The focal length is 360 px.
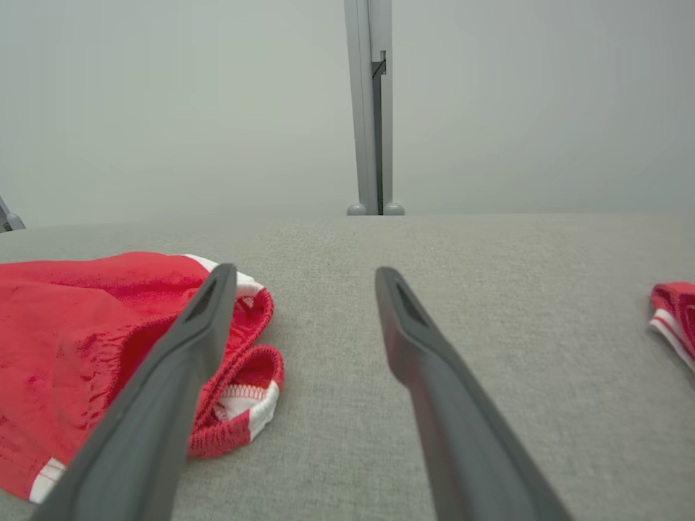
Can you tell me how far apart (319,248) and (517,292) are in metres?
0.17

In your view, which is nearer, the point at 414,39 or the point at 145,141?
the point at 414,39

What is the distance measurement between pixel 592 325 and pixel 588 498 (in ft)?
0.36

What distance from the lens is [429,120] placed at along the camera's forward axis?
58.9 cm

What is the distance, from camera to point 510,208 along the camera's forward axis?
0.65 m

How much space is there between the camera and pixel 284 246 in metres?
0.34

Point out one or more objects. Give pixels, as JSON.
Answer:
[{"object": "shorts", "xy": [58, 340]}]

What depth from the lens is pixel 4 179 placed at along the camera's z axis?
2.628 ft

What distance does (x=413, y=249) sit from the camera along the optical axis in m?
0.32

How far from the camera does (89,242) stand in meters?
0.41

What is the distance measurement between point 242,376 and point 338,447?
63 millimetres

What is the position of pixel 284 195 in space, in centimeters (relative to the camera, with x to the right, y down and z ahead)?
(-12.9, -13.3, 69.8)

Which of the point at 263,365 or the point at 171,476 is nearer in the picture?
the point at 171,476

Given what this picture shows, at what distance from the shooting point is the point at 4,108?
2.256 feet

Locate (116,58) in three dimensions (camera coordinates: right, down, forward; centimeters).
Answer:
(-43.0, -37.7, 59.8)

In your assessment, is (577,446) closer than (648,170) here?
Yes

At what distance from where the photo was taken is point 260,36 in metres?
0.55

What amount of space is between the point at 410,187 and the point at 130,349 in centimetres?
57.0
